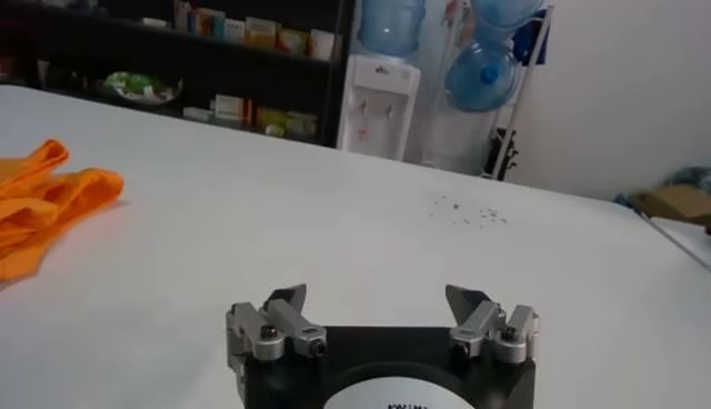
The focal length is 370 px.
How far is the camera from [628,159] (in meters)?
1.857

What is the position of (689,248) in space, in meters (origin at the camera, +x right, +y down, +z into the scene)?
(0.498, 0.060, 0.552)

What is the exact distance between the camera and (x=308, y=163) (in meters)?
0.599

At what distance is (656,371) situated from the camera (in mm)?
314

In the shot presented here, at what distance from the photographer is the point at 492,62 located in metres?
1.378

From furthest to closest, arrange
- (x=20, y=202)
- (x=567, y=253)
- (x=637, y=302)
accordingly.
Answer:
(x=567, y=253), (x=637, y=302), (x=20, y=202)

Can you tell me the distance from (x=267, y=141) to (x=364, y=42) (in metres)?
1.055

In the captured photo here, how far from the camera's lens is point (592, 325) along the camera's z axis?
35.7 centimetres

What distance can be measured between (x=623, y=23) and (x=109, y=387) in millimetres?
2110

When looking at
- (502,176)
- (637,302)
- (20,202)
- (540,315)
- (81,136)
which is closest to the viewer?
(20,202)

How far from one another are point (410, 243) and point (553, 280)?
16.7 cm

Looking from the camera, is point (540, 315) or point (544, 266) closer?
point (540, 315)

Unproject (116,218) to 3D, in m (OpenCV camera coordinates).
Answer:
(-0.253, 0.010, 0.380)

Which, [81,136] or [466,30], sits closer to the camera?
[81,136]

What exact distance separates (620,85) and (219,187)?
6.391 feet

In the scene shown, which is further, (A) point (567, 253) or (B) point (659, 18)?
(B) point (659, 18)

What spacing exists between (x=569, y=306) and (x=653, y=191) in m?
1.932

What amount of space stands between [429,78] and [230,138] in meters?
1.373

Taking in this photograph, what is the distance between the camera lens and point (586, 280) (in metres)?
0.425

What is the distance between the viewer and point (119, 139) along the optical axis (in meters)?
0.564

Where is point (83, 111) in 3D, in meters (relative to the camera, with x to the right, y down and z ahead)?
(-0.486, -0.171, 0.643)

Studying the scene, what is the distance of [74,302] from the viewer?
27.6 cm

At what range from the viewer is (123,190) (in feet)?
1.416
